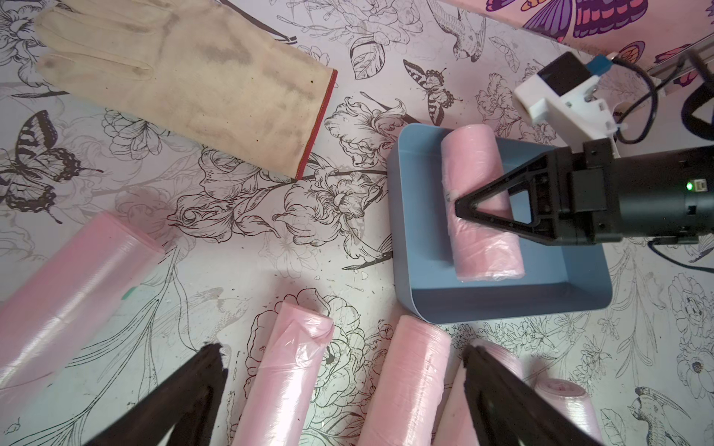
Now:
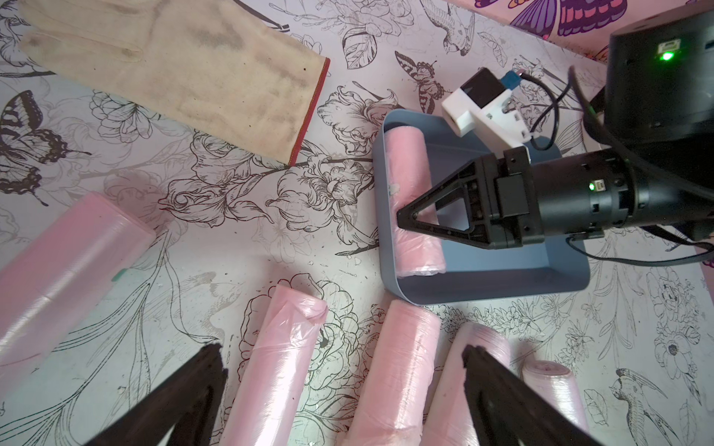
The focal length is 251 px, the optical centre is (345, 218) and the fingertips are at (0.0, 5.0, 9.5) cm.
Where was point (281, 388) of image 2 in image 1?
[287, 409]
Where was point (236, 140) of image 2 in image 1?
[244, 154]
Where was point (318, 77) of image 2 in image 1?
[326, 88]
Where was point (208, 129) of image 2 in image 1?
[216, 145]
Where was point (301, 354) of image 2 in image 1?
[306, 374]
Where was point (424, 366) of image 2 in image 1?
[434, 386]
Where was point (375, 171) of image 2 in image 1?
[388, 181]
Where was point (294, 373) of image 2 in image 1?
[300, 394]
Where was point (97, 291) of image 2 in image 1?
[108, 308]
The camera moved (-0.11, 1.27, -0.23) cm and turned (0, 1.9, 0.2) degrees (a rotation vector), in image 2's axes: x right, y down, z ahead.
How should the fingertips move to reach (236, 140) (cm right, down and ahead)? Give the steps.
Same point in image 1: (244, 154)
Lens distortion: small
Corrected for the turn = (244, 154) rotated by (0, -1.9, -0.2) degrees = (234, 153)
Disparity in y = 153 − 140 = 13 px
Pixels from centre = 153 − 218 = -65 px
Depth = (focal length × move down − pixels from centre × move ahead) / disparity = (251 × 1.27 − (-65) × (-0.23)) / 13 = (318.77 − 14.95) / 13 = 303.82 / 13 = 23.4 cm
Right of the camera ≈ -10.2 cm
Down from the camera ≈ -6.8 cm
Offset = (right, down, depth) − fingertips = (-10.2, -6.8, 23.4) − (0.0, 5.0, 9.5) = (-10.2, -11.8, 13.9) cm
If I closed now, would that point be between the fingertips? no
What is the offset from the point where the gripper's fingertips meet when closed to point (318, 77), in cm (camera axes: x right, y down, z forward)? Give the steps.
Same point in image 1: (326, 88)
Lens distortion: small, but non-square pixels can throw off triangulation
Depth by eye ≈ 26.7 cm
Right of the camera ≈ -2.8 cm
Down from the camera ≈ -14.1 cm
Offset = (right, down, depth) − fingertips = (-2.8, -14.1, 26.7) − (0.0, 5.0, 9.5) = (-2.8, -19.1, 17.2) cm
If I closed now, would that point be between the fingertips? no
